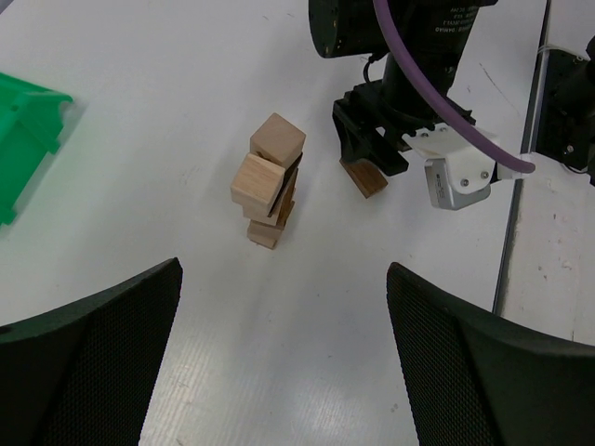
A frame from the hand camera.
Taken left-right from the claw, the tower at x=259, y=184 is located 2.1 centimeters to the left.
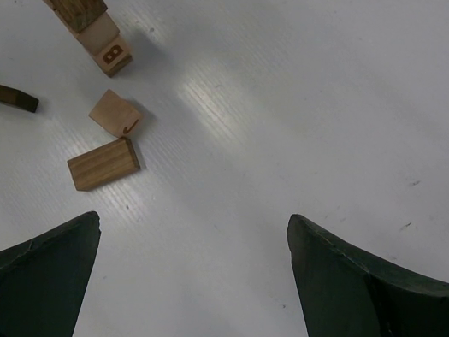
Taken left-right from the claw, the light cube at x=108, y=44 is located 7.5 centimeters to the left.
